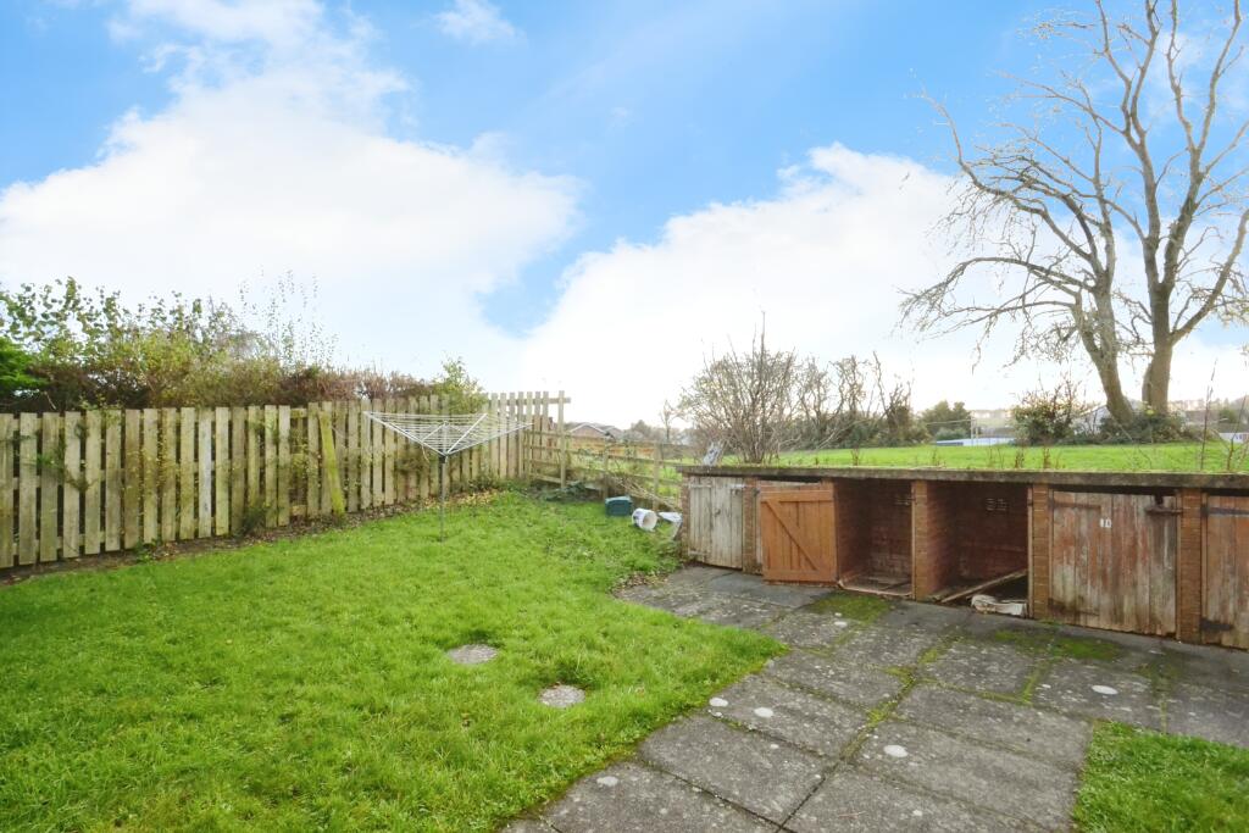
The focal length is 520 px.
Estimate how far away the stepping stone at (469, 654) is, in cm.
388.0
